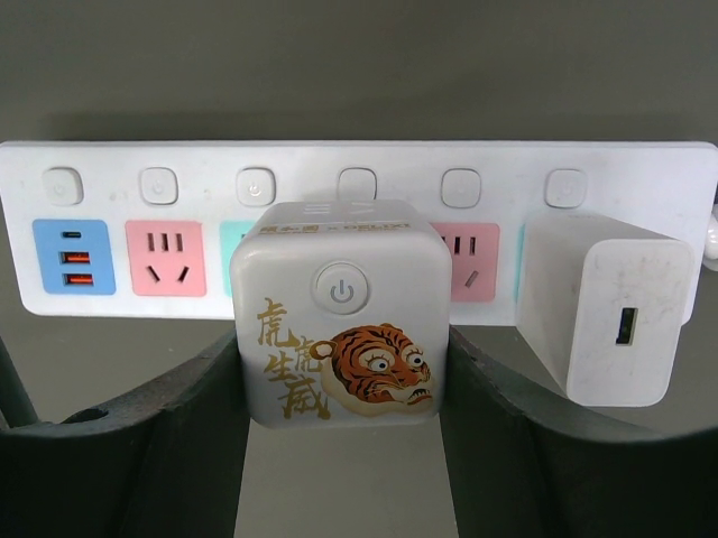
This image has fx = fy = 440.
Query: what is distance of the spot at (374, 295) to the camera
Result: 4 inches
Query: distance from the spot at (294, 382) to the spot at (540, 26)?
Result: 7 inches
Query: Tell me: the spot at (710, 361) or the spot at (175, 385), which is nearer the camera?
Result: the spot at (175, 385)
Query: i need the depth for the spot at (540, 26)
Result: 7 inches
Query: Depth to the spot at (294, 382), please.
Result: 5 inches
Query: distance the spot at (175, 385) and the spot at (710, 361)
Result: 10 inches
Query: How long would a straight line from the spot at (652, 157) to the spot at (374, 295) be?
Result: 5 inches
